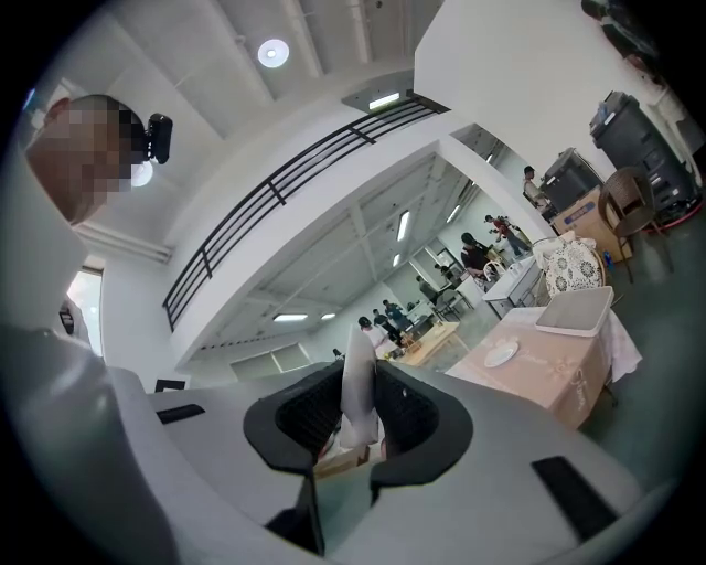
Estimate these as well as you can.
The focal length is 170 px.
Operator: depth of the plate near (501, 353)
Don't use digits.
Robot: fifty-nine centimetres
Operator: What's the distance from my viewpoint to the surface at (385, 163)? Don't use digits.
Robot: one hundred sixty-six centimetres
Operator: At what distance from the camera does the surface at (473, 153) appear? Don't use digits.
Robot: one hundred fifty-four centimetres
Operator: Find the depth of the surface at (472, 354). Don't use digits.
Robot: seventy-seven centimetres
Operator: Guess how far the surface at (260, 176) is from the lens. Don't use digits.
Robot: two hundred seven centimetres
Operator: Range to the surface at (277, 179)? Don't use digits.
Robot: two hundred four centimetres
Operator: What's the distance to the surface at (288, 182) from the camera position? Don't use digits.
Robot: one hundred ninety-nine centimetres
Operator: distance the plate near (501, 353) and the surface at (277, 179)
Don't use digits.
Robot: two hundred ninety-four centimetres
